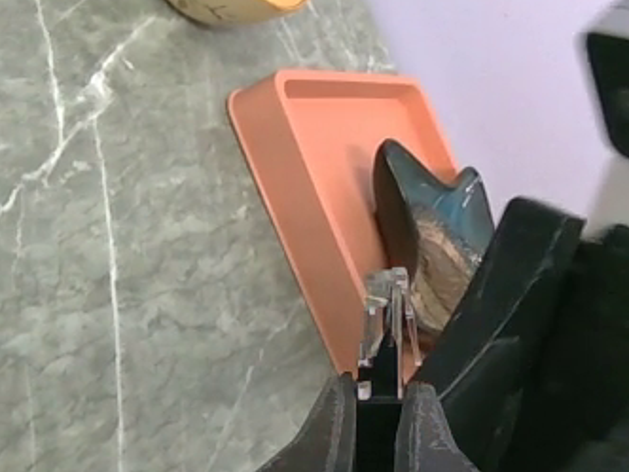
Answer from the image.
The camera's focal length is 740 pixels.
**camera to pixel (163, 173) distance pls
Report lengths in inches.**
16.8 inches

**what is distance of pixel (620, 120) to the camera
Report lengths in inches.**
7.0 inches

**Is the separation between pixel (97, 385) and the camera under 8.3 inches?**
no

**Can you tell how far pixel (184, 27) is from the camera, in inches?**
19.5 inches

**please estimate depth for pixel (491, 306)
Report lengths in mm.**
184 millimeters

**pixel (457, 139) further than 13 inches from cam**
yes

